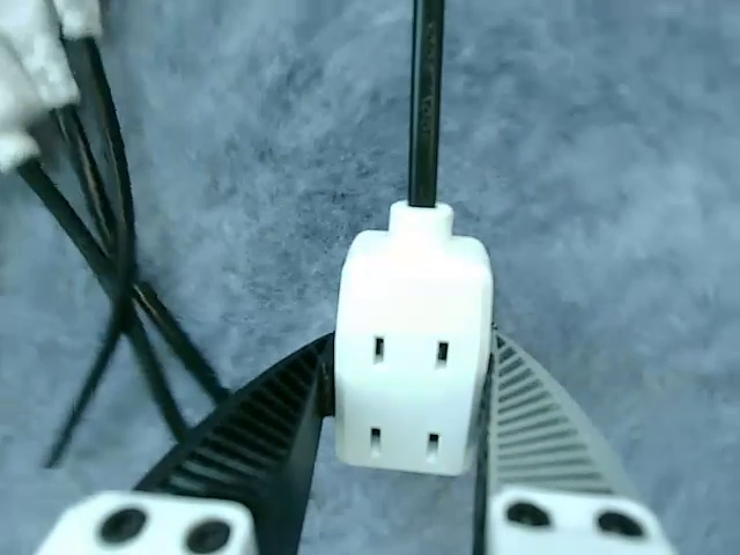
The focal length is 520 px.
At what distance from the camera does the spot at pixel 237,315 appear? 5.9 in from the camera.
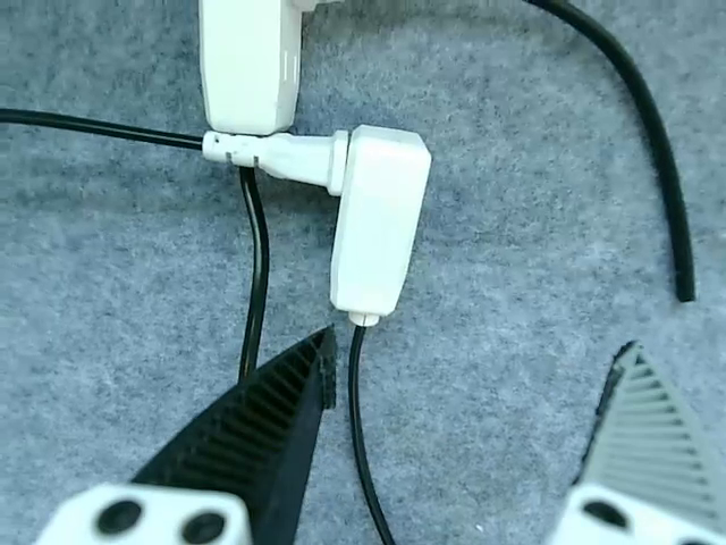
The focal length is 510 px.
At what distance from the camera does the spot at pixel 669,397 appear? 3.9 in from the camera.
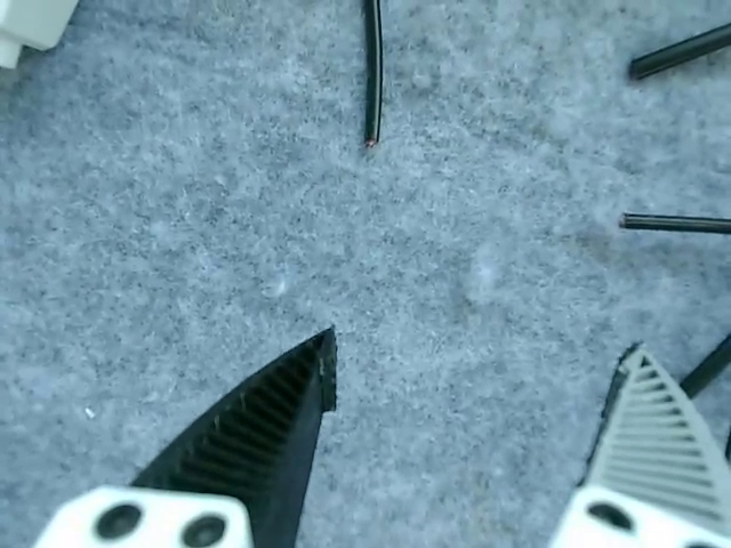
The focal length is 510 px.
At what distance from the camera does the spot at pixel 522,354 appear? 5.5 in from the camera.
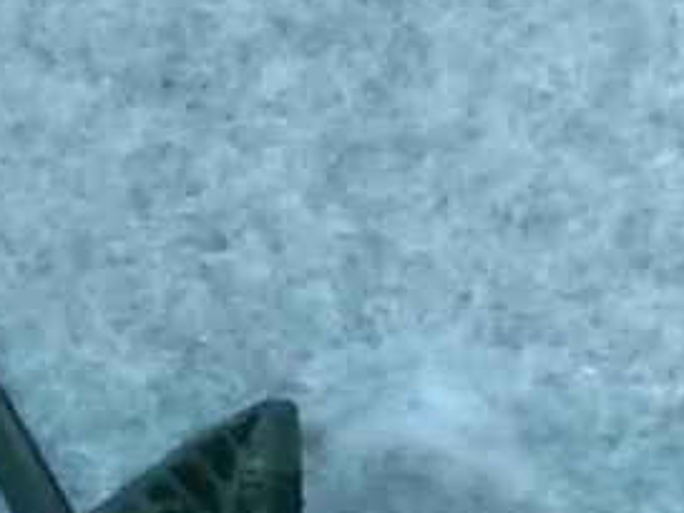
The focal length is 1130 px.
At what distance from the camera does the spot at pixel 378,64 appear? 4.7 in from the camera.
